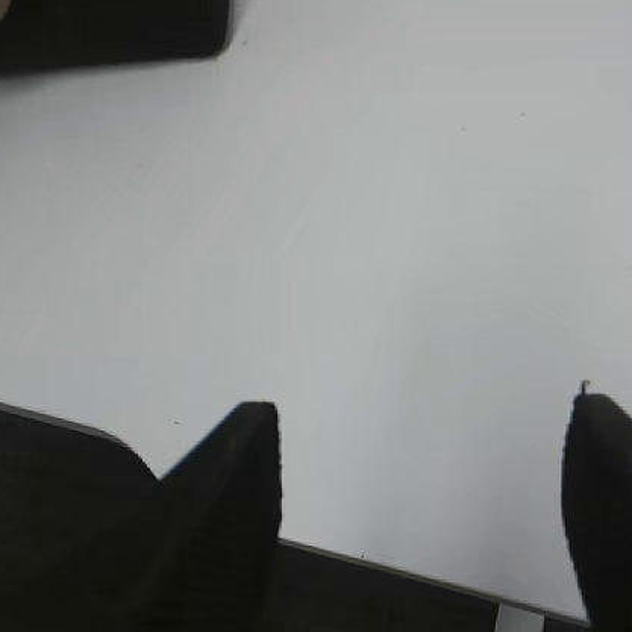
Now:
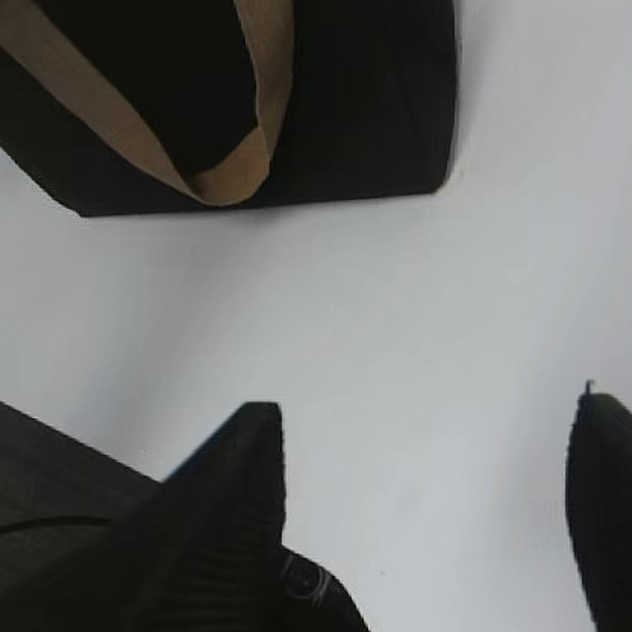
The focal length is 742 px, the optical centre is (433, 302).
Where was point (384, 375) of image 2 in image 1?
[167, 225]
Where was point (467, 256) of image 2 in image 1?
[257, 110]
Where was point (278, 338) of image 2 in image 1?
[29, 198]
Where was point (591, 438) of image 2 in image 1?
on the gripper
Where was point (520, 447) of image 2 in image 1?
[331, 280]
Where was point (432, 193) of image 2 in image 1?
[213, 57]
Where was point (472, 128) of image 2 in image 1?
[252, 1]
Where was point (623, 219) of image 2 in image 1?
[413, 74]
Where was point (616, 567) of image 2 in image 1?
on the gripper
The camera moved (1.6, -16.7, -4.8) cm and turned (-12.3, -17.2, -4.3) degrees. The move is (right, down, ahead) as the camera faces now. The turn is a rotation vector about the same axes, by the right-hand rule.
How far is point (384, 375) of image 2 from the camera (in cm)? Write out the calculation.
Same point in image 1: (167, 225)
Lens distortion: small
Without the rotation = (167, 225) rotated by (12.3, 17.2, 4.3) degrees = (407, 55)
Parallax in y = 55 - 375 = -320 px
Pixels from centre = 55 - 302 = -247 px
Depth = (focal length * move down - pixels from centre * move ahead) / parallax = (742 * (-16.7) - (-247) * (-4.8)) / (-320) = (-12391.4 - 1185.6) / (-320) = -13577 / (-320) = 42.4 cm
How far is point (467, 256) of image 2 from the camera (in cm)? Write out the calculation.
Same point in image 1: (257, 110)
Lens distortion: small
Without the rotation = (257, 110) rotated by (12.3, 17.2, 4.3) degrees = (501, -72)
Parallax in y = -72 - 256 = -328 px
Pixels from centre = -72 - 302 = -374 px
Depth = (focal length * move down - pixels from centre * move ahead) / parallax = (742 * (-16.7) - (-374) * (-4.8)) / (-328) = (-12391.4 - 1795.2) / (-328) = -14186.6 / (-328) = 43.3 cm
